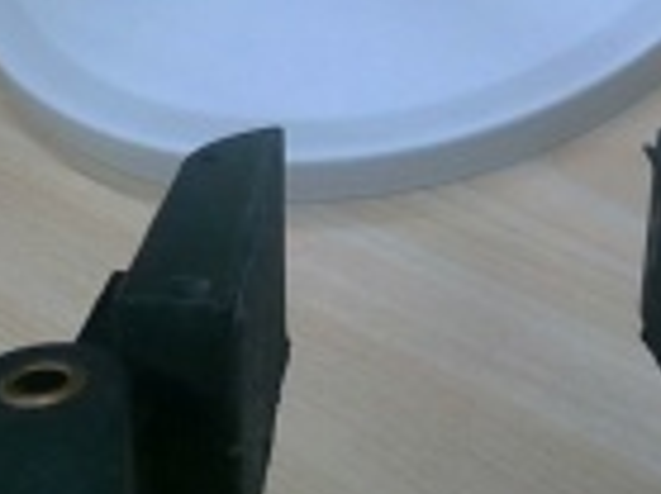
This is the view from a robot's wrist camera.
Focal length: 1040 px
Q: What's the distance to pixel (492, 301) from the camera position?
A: 7.6 in.
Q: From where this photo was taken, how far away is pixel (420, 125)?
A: 8.1 in.
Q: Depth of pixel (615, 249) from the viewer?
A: 7.7 in.
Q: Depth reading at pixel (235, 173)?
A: 3.7 in.
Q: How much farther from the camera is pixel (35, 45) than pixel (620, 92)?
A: 1.2 in.
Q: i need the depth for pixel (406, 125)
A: 8.1 in.
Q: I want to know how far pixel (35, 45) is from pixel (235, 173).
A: 6.4 in.
